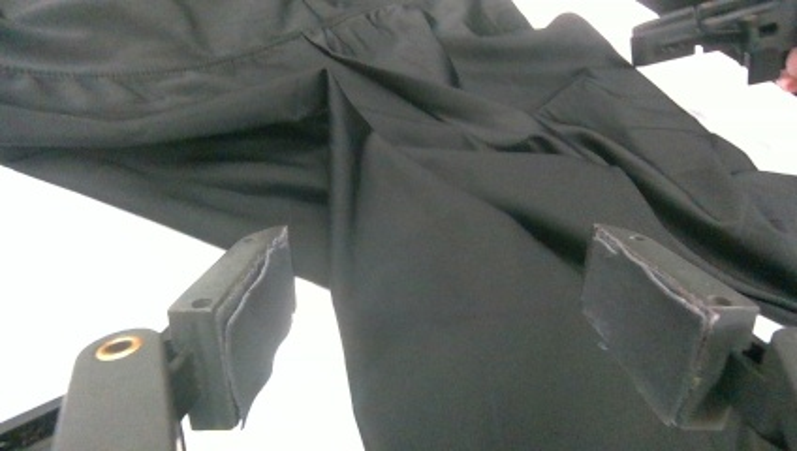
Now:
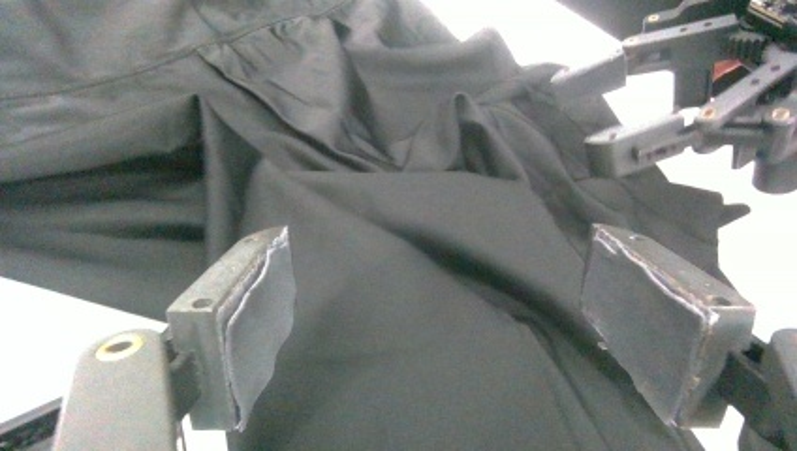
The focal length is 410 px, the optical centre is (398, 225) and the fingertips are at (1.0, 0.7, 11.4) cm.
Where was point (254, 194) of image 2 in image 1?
[368, 164]
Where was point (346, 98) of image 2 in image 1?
[440, 81]
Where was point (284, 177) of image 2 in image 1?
[394, 150]
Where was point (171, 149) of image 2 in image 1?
[298, 118]
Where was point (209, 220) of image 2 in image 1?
[333, 184]
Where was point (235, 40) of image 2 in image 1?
[336, 25]
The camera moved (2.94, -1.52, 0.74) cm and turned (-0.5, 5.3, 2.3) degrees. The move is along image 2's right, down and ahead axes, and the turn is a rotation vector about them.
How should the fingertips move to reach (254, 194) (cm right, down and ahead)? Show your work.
Same point in image 1: (368, 164)
Lens distortion: small
Without the rotation = (368, 164) rotated by (0.5, -5.3, -2.3) degrees = (327, 162)
Shift in x = 327 - 254 = 73 px
Pixels from centre = 327 - 398 = -71 px
Depth = (focal length · move right - pixels from centre · move ahead) / shift = (410 · 2.94 - (-71) · 0.74) / 73 = (1205.4 - (-52.54)) / 73 = 1257.94 / 73 = 17.2 cm
Right of the camera = (x - centre x) · depth / focal length = (254 - 398) · 17.2 / 410 = -6.0 cm
Down from the camera = (y - centre y) · depth / focal length = (194 - 225) · 17.2 / 410 = -1.3 cm
From the fingertips = (right, down, depth) - fingertips = (-6.0, -1.3, 17.2) - (1.0, 0.7, 11.4) = (-7.0, -2.0, 5.8) cm
Would the fingertips close on that exact spot? no
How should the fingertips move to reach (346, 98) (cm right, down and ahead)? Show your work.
Same point in image 1: (440, 81)
Lens distortion: small
Without the rotation = (440, 81) rotated by (0.5, -5.3, -2.3) degrees = (396, 77)
Shift in x = 396 - 346 = 50 px
Pixels from centre = 396 - 398 = -2 px
Depth = (focal length · move right - pixels from centre · move ahead) / shift = (410 · 2.94 - (-2) · 0.74) / 50 = (1205.4 - (-1.48)) / 50 = 1206.88 / 50 = 24.1 cm
Right of the camera = (x - centre x) · depth / focal length = (346 - 398) · 24.1 / 410 = -3.1 cm
Down from the camera = (y - centre y) · depth / focal length = (98 - 225) · 24.1 / 410 = -7.5 cm
From the fingertips = (right, down, depth) - fingertips = (-3.1, -7.5, 24.1) - (1.0, 0.7, 11.4) = (-4.1, -8.2, 12.7) cm
Would the fingertips close on that exact spot? no
